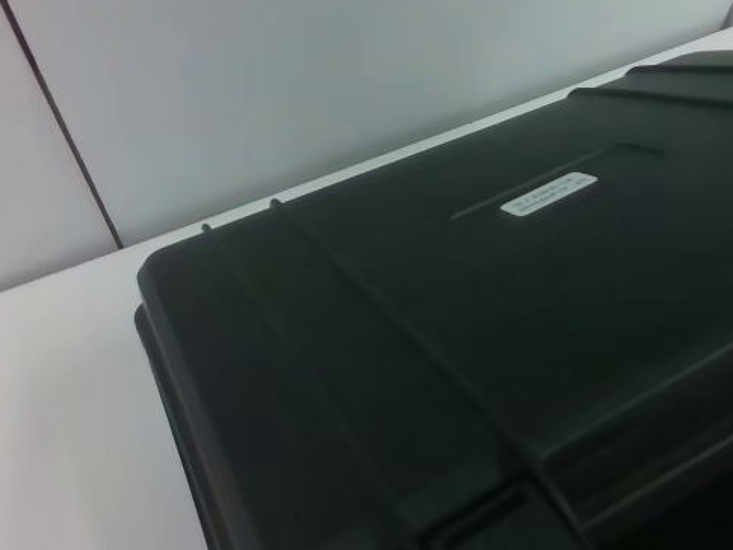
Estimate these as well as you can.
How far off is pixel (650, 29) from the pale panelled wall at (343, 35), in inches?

8.7

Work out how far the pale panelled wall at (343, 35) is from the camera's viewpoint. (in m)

0.430

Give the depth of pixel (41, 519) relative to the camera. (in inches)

13.7

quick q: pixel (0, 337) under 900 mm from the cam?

Yes

